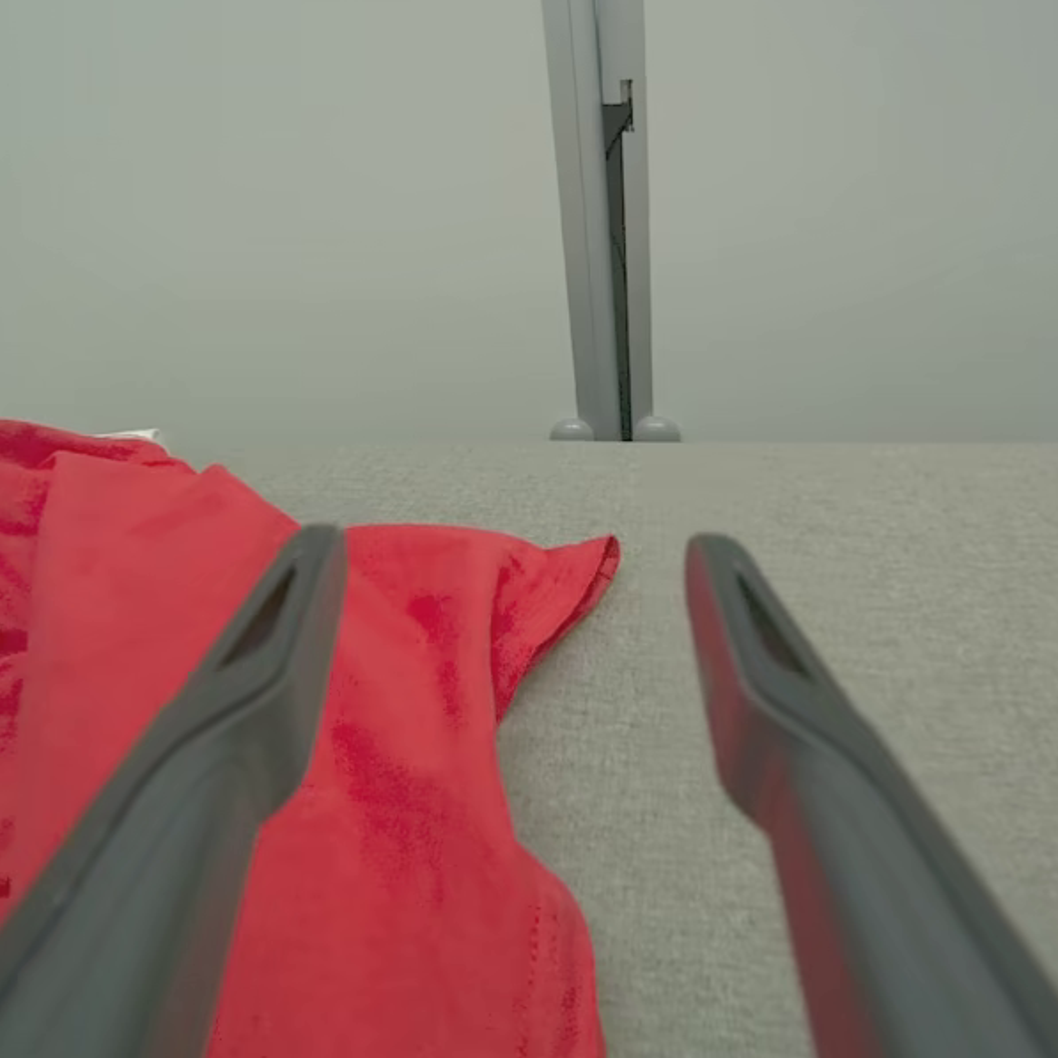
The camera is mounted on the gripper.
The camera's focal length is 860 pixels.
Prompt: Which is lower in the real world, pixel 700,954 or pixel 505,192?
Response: pixel 700,954

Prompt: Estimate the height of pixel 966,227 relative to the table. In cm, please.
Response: around 3.4 cm

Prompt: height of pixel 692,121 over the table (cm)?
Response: around 11.2 cm

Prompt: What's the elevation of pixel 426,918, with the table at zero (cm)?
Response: around 1.8 cm

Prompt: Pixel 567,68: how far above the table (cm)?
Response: around 15.1 cm

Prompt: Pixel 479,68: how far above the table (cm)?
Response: around 15.6 cm

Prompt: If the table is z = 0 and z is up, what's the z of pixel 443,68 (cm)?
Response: around 15.8 cm

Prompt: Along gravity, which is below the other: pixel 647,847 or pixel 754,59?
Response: pixel 647,847

